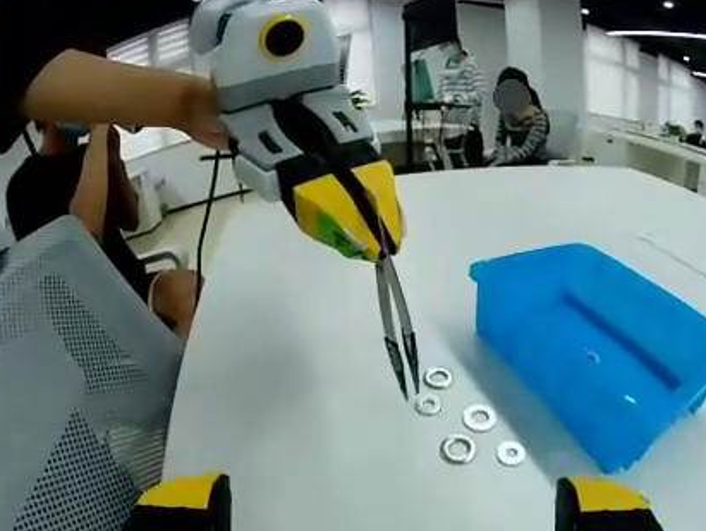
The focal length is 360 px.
Q: How far away does the spot at x=665, y=115 sit from the point where this was shot, in cm?
A: 394.7 cm
Q: Can you tell me which is farther away, the spot at x=584, y=200 or the washers near x=428, y=406?
A: the spot at x=584, y=200
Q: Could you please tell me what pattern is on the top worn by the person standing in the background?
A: The standing person's top has stripes.
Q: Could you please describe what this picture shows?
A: A handheld gripper fitted with tweezers is held over a white table with several metal washers and a blue plastic bin, while a few people sit or stand in the office-like room behind.
Q: Need depth of the spot at x=157, y=140 from the camera. Report lengths in cm.
A: 379.4 cm
Q: How far from the camera would you say the spot at x=567, y=349 is, in cm?
A: 15.8 cm
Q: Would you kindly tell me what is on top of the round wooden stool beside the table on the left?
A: It's actually a grey mesh-backed chair, not a wooden stool.
